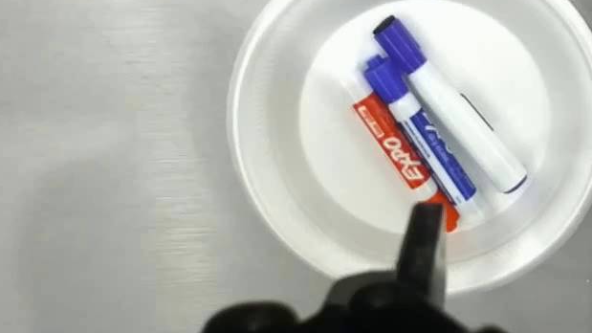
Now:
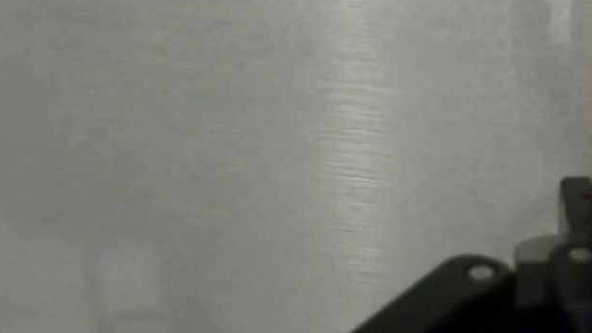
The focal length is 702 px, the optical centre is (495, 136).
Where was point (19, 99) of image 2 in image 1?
out of view
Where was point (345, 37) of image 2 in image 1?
[39, 209]
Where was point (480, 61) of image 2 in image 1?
[131, 211]
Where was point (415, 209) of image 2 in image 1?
[112, 303]
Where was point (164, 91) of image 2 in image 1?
out of view
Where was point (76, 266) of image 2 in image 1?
out of view
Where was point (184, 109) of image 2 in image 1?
out of view
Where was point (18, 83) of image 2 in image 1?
out of view
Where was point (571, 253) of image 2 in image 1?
on the gripper
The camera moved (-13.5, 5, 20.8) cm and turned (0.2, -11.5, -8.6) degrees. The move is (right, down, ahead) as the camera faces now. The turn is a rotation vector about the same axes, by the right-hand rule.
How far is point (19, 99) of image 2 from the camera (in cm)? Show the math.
In image 1: out of view, so can't triangulate
Depth ≈ 30.9 cm
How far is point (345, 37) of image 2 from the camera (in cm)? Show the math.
In image 1: (39, 209)
Lens distortion: small
Corrected for the turn = (39, 209) rotated by (-0.2, 11.5, 8.6) degrees = (213, 152)
Shift in x = 213 - 345 = -132 px
Pixels from centre = 213 - 495 = -282 px
Depth = (focal length × move right - pixels from centre × move ahead) / shift = (702 × (-13.5) - (-282) × 20.8) / (-132) = (-9477 - (-5865.6)) / (-132) = -3611.4 / (-132) = 27.4 cm
